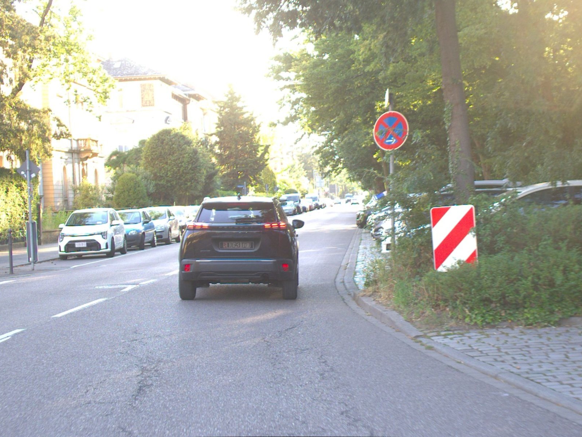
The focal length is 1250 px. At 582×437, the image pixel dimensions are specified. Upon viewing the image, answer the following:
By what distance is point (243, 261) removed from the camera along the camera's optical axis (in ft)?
57.7

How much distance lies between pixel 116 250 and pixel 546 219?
23182mm

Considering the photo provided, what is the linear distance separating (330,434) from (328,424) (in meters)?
0.33

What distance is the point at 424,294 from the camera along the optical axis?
15461 mm

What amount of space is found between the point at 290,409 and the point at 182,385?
141 centimetres

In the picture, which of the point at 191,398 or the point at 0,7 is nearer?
the point at 191,398

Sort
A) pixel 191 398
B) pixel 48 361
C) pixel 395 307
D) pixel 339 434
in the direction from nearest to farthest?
pixel 339 434 → pixel 191 398 → pixel 48 361 → pixel 395 307

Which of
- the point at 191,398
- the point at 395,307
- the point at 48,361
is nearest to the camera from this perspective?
the point at 191,398

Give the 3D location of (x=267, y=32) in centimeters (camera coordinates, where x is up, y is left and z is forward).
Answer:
(264, 33, 1787)

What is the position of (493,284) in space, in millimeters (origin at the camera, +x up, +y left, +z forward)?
(-741, -2266, 13999)

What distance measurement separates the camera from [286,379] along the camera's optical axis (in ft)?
35.3

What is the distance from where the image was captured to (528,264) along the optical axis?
14.0 metres

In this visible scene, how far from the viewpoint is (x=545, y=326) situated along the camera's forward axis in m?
13.6

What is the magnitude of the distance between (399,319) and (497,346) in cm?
229

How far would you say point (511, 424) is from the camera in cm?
857

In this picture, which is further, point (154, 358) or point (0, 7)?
point (0, 7)

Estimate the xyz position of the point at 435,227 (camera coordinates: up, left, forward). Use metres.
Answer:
(-0.12, -1.92, 16.59)

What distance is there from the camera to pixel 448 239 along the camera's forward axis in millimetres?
14675

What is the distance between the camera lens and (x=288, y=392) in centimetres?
1002

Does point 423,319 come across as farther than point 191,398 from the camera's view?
Yes

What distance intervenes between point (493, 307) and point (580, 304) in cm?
95

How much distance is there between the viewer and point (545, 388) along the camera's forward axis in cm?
1006

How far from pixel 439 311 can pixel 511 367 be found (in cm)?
319
